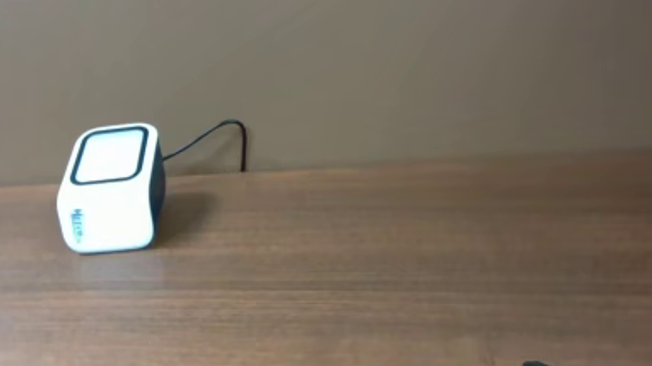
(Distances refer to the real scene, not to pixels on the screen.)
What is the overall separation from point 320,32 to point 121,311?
33.8 centimetres

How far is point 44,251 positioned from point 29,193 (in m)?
0.17

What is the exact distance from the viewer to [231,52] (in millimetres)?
576

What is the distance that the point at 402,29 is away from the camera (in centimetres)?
56.2

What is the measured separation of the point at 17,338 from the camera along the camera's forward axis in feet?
1.26

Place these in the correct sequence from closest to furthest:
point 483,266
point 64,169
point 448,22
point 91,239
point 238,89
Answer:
point 483,266 < point 91,239 < point 448,22 < point 238,89 < point 64,169

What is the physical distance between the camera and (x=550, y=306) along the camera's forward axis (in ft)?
1.29

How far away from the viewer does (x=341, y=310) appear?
40.0 cm

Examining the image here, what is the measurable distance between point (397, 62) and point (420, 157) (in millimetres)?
113

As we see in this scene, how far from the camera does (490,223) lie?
498mm

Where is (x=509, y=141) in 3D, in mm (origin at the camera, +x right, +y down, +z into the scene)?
(194, -45, 617)

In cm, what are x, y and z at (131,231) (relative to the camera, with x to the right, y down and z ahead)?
(-18.0, 4.5, 48.3)

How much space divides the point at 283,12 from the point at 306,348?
0.34 metres

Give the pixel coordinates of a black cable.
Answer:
[243,146]

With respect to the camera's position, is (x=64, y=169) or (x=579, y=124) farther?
(x=64, y=169)

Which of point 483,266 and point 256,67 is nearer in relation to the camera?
point 483,266

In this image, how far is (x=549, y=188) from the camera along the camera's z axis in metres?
0.55

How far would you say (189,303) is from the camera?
416 mm
